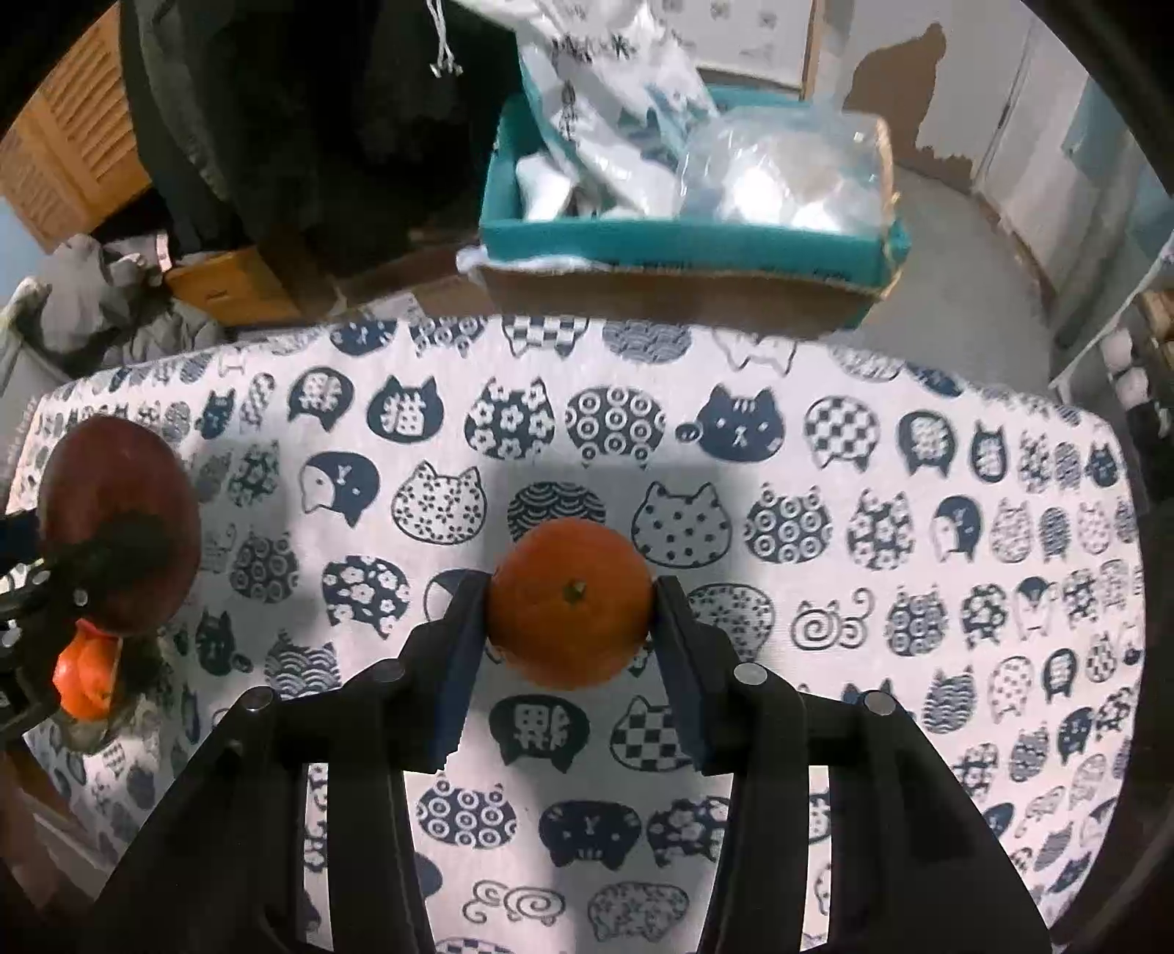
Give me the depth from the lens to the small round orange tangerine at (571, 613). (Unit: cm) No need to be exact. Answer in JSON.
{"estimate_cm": 10}

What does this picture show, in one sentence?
It shows a black gripper holding an orange citrus fruit over a cat-patterned tablecloth in a cluttered room.

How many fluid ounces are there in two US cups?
Two US cups hold 16 US fluid ounces.

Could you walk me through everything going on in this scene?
A black two-fingered gripper is holding a round orange fruit above a white cloth printed with dark blue cats. On the left, another dark gripper is beside a reddish-brown oval object, with some bright orange items below it. Behind the cloth are a teal box filled with plastic-wrapped things, some dark clothing and a grey floor.

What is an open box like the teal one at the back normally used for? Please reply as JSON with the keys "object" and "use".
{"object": "open teal box", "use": "storing and carrying loose items"}

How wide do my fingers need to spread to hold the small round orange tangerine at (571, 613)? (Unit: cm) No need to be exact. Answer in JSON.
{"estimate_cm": 4}

